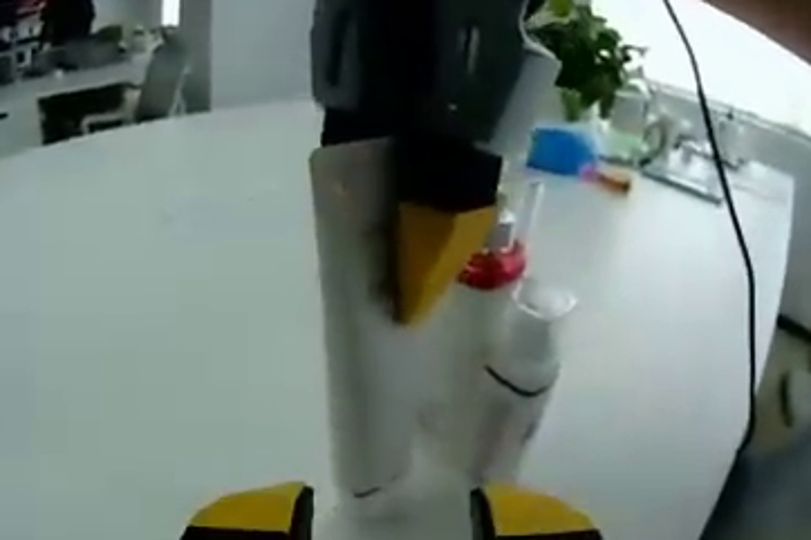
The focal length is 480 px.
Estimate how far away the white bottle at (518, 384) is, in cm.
22.0
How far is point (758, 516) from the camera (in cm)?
20.9
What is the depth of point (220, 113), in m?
1.056
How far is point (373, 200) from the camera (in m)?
0.143
